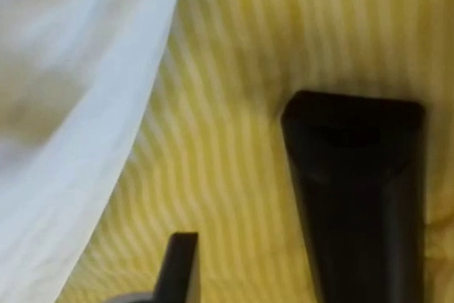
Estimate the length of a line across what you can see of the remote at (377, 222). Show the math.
Actual span ≈ 5.2 cm
Edges: (301, 222), (425, 223)
Span in the image = √((425 - 301)² + (223 - 222)²) = 124 px
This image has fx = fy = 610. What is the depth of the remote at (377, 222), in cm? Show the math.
Distance = focal length × actual span / span in the image = 610 × 5.2 / 124 = 25.6 cm
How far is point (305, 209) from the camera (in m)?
0.260
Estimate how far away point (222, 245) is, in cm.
30.7
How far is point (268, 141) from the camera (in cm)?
25.3
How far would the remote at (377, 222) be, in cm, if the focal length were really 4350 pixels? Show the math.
Distance = focal length × actual span / span in the image = 4350 × 5.2 / 124 = 182.4 cm
